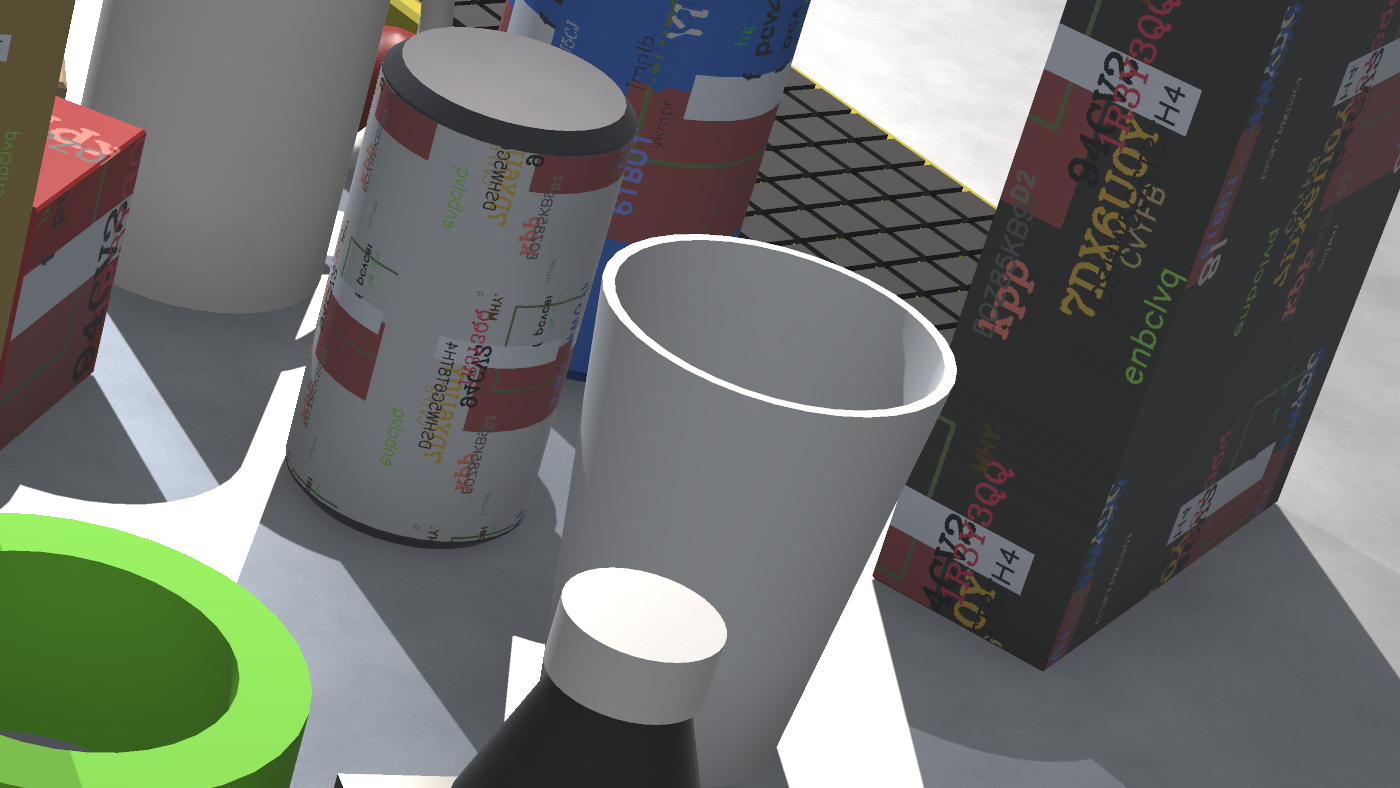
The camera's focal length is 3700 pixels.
How far into the scene is the can located at (458,286), counting from the camera, in millimeters?
Answer:
918
camera to the cup located at (747,458) distance pls
I need it in millimeters.
Answer:
837
How far is point (459,436) from me, looking through this camera, in millimeters?
Answer:
938
